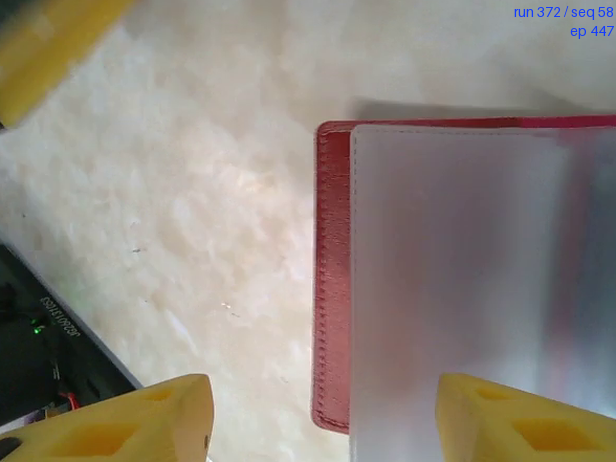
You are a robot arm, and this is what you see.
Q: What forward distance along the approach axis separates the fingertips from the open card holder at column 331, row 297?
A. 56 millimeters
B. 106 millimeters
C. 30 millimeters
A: A
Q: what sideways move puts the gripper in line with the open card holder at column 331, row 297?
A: right by 3 millimeters
